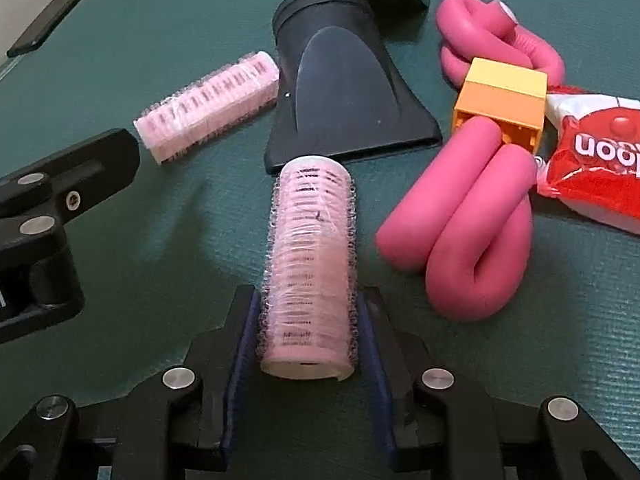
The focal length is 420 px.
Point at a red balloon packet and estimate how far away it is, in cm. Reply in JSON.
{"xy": [616, 162], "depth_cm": 11.3}
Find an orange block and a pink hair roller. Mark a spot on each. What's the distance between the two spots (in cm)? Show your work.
Orange block: at (503, 100), depth ≈ 13.5 cm
Pink hair roller: at (312, 265), depth ≈ 11.9 cm
Gap in the image plane ≈ 8.5 cm
Depth gap = 13.5 - 11.9 = 1.6 cm
Distance = sqrt(gap in the image plane^2 + depth gap^2) = sqrt(8.5^2 + 1.6^2) = 8.6 cm
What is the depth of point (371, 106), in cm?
16.3
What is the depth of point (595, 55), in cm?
16.8
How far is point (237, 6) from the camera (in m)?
0.251
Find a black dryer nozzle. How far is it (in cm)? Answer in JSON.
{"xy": [345, 80], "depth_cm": 16.2}
